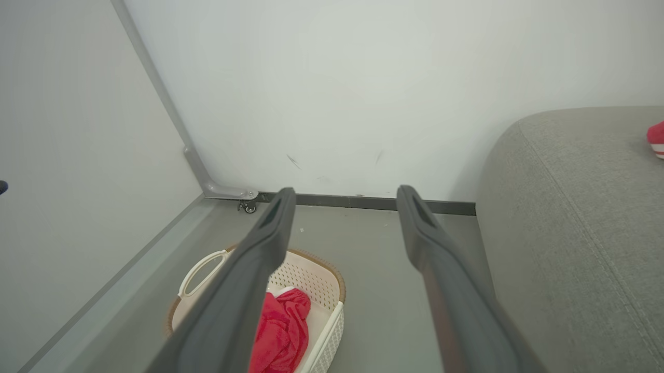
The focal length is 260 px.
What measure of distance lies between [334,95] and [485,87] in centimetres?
31.4

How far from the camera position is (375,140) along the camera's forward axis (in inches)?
25.41

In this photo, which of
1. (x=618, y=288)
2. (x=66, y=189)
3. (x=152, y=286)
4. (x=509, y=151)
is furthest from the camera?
(x=152, y=286)

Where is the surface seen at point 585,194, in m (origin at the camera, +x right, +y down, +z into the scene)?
(0.274, 0.013, 0.269)

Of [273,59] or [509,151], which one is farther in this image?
[273,59]

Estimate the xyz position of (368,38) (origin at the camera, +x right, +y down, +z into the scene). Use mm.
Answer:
(70, -288, 508)

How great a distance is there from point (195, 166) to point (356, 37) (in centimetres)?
62.7

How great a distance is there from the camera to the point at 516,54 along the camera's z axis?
452mm

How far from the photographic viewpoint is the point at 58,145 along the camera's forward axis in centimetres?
50.0

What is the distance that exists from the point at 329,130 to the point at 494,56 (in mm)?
379

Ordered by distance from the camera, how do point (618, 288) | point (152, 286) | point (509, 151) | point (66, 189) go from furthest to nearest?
point (152, 286)
point (66, 189)
point (509, 151)
point (618, 288)

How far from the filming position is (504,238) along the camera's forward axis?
0.39 metres

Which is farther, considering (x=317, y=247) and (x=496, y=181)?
(x=317, y=247)

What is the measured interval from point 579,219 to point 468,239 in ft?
1.37

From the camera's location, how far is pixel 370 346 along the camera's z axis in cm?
49.2

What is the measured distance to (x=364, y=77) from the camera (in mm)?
557

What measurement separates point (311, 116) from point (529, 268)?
531 mm

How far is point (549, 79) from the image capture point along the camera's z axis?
0.46m

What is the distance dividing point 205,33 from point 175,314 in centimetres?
60.4

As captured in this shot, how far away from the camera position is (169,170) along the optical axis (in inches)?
29.45

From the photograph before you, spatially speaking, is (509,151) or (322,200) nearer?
(509,151)

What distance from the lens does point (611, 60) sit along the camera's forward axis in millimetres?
412

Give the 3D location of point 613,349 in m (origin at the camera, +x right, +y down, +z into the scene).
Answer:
(0.218, 0.130, 0.184)
